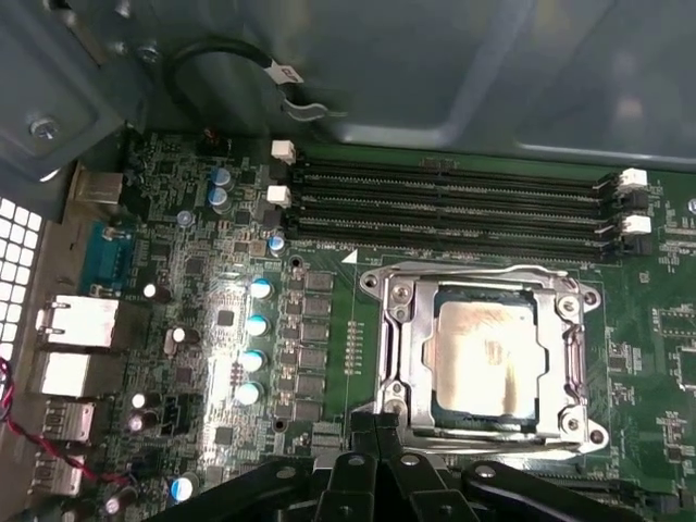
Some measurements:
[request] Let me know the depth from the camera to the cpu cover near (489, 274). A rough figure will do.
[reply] Its depth is about 18 cm.
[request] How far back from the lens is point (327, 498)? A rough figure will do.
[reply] I'd estimate 9 cm.
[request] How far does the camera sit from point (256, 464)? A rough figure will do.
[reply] The depth is 17 cm.
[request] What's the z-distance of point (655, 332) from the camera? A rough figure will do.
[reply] The depth is 18 cm.
